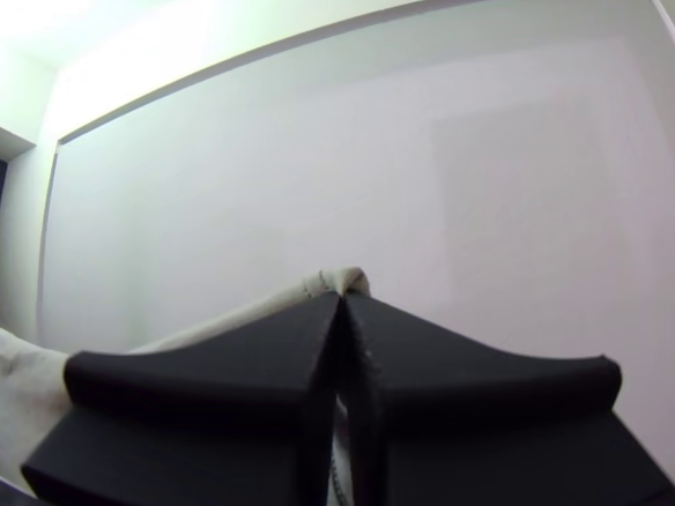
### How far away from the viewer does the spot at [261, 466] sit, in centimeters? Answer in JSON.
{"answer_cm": 3.7}

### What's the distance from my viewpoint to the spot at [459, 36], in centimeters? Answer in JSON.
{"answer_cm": 70.0}

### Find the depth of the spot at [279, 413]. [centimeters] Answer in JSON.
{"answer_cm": 4.0}

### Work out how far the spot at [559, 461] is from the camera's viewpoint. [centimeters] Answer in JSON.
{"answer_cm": 3.4}

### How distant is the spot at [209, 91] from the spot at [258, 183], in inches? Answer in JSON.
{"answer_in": 12.6}

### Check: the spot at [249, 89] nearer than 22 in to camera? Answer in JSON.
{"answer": false}

